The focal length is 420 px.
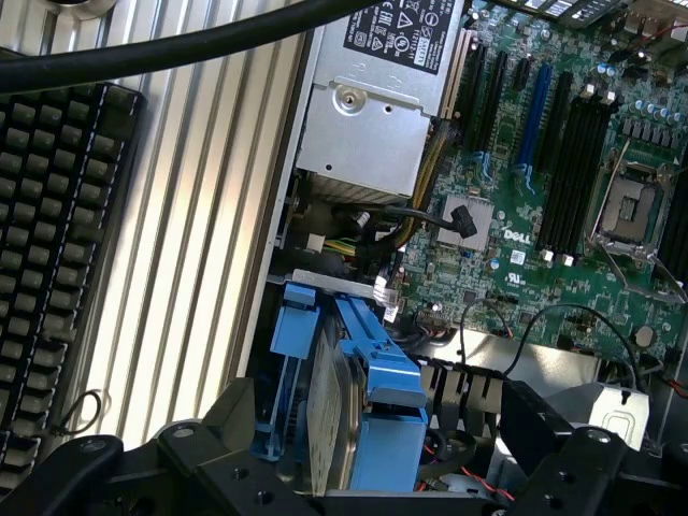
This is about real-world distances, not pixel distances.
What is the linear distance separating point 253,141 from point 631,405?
0.376 metres

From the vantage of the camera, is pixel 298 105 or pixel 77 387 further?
pixel 77 387

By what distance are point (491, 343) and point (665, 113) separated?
0.272 metres

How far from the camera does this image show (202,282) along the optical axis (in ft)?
1.240

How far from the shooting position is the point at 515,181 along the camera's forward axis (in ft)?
1.259

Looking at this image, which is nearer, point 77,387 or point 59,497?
point 59,497

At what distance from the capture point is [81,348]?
36.6 cm

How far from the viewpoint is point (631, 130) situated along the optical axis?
390 mm

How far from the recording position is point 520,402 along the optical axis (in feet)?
0.423

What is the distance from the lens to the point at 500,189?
383mm

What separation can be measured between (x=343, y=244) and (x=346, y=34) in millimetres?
134

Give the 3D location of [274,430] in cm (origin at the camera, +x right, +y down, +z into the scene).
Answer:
(-4.3, 10.4, 26.1)

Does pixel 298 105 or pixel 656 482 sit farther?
pixel 298 105

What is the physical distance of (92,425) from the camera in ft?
1.228

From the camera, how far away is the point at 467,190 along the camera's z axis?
379 mm

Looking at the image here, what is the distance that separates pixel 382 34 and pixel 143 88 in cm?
24.4

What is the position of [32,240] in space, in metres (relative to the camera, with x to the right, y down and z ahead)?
(-0.243, -0.018, 0.327)

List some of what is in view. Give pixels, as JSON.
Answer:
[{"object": "drive", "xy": [339, 413]}]
